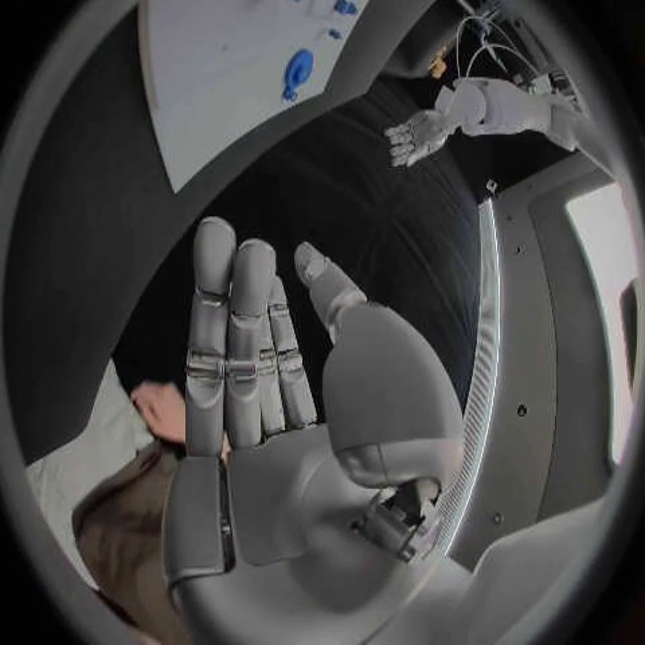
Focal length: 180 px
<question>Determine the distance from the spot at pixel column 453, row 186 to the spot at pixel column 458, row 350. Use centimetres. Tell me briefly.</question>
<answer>Around 172.4 cm, point to point.</answer>
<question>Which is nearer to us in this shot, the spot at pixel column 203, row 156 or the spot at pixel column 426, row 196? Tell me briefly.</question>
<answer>The spot at pixel column 203, row 156, it seems.</answer>
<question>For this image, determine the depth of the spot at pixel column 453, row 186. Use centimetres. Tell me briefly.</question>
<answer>Looks like 167.0 cm.</answer>
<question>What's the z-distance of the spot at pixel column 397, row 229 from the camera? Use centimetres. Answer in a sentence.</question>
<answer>It's roughly 101.6 cm from the lens.</answer>
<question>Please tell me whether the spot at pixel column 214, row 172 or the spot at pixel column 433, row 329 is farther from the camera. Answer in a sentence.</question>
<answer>The spot at pixel column 433, row 329 is farther.</answer>
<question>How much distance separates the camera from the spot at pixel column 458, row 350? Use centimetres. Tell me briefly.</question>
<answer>Estimated at 126.0 cm.</answer>
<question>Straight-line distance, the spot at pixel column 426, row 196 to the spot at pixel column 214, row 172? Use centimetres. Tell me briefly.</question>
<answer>Somewhere around 168.8 cm.</answer>
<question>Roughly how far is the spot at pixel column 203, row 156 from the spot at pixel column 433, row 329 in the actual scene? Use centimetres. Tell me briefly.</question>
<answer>Just about 134.7 cm.</answer>
